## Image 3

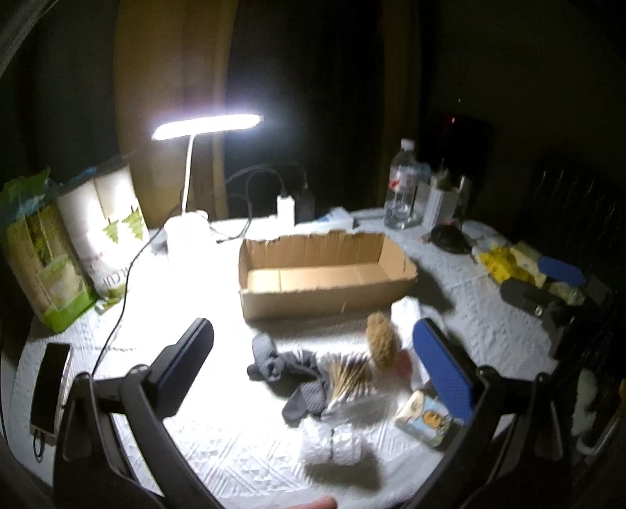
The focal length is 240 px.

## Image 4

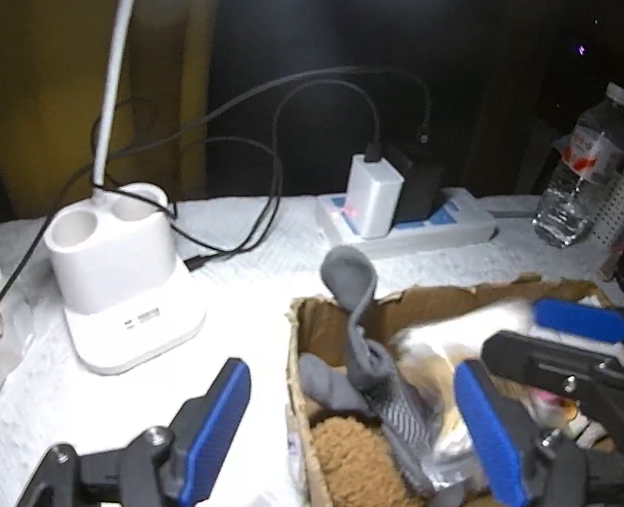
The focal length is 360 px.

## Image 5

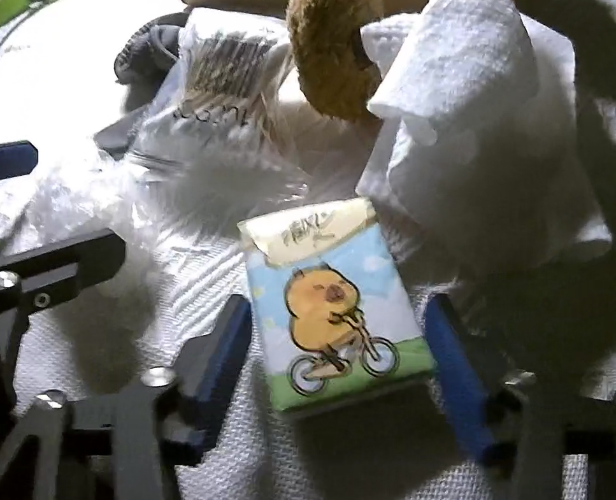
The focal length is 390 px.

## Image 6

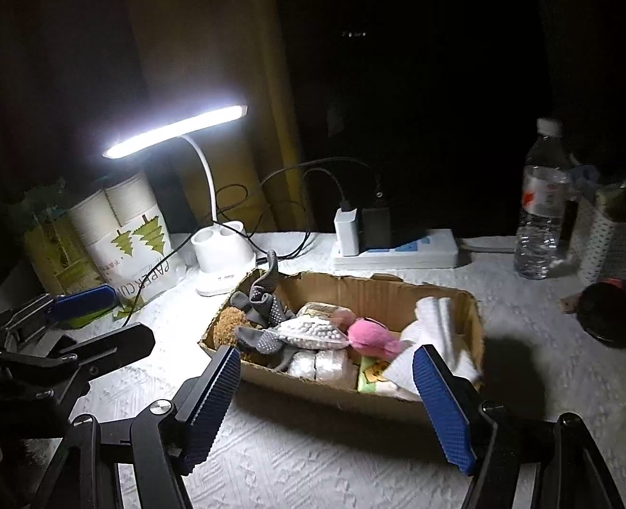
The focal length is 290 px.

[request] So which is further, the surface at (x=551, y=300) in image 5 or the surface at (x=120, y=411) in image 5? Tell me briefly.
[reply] The surface at (x=551, y=300) in image 5, I'd say.
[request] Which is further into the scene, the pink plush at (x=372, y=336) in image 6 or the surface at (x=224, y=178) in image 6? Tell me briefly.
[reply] The surface at (x=224, y=178) in image 6 is more distant.
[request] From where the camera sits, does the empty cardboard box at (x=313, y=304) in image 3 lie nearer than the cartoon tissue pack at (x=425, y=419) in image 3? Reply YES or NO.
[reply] NO
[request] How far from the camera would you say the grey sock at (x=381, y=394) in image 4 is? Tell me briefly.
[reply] That's 15.9 centimetres.
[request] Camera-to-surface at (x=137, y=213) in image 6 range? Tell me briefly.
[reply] Roughly 39.7 centimetres.
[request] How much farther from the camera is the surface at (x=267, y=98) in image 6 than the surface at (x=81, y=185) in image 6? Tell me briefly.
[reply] Roughly 14.9 centimetres farther from the camera.
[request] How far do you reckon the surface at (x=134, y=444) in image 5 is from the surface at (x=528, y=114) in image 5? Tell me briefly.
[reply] Roughly 14.7 centimetres.
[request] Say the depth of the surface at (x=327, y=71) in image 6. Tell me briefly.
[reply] I'd estimate 51.5 centimetres.
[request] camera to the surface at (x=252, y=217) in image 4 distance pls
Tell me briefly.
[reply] I'd say 33.5 centimetres.
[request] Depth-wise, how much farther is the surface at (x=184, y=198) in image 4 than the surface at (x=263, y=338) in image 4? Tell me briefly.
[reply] My estimate is 23.6 centimetres.
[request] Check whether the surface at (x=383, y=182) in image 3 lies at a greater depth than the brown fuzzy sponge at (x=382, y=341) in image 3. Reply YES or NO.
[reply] YES
